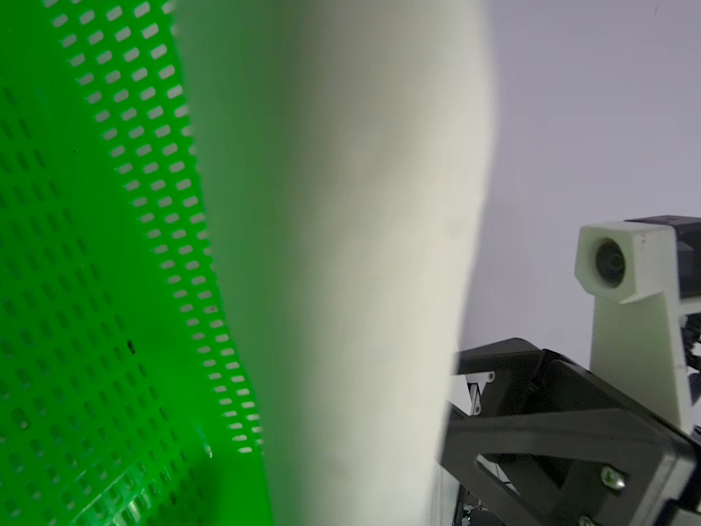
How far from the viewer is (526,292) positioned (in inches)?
29.17

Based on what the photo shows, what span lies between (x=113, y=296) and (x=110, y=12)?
0.111 m

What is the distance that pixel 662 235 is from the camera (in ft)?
0.500

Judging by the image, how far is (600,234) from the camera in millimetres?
174

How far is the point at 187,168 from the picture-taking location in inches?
6.44

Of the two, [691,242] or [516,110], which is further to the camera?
[516,110]

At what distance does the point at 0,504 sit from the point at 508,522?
0.605ft

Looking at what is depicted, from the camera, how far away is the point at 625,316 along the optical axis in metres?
0.174

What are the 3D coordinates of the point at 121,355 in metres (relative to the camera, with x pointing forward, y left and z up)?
(0.169, 0.105, -0.040)

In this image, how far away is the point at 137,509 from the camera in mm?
164

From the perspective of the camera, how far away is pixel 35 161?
149 millimetres

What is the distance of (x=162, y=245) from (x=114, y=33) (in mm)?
83

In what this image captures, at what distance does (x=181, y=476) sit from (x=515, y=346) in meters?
0.189

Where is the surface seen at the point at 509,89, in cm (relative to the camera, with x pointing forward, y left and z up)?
(65.7, -27.7, 28.3)

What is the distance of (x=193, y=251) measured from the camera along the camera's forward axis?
0.174 meters

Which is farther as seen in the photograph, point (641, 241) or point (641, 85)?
point (641, 85)

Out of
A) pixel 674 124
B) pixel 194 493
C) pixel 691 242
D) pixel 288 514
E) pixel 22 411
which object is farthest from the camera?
pixel 674 124

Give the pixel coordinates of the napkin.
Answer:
(340, 227)
